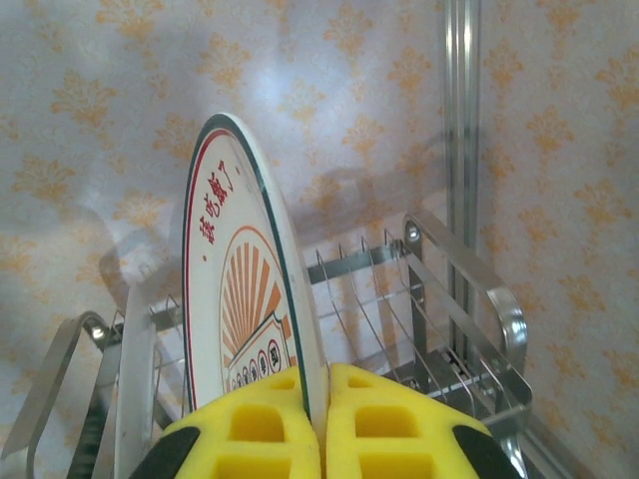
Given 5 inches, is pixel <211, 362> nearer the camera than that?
No.
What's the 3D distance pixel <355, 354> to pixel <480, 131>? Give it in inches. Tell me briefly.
roughly 16.6 inches
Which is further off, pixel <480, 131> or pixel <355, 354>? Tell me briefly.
I'd go with pixel <355, 354>.
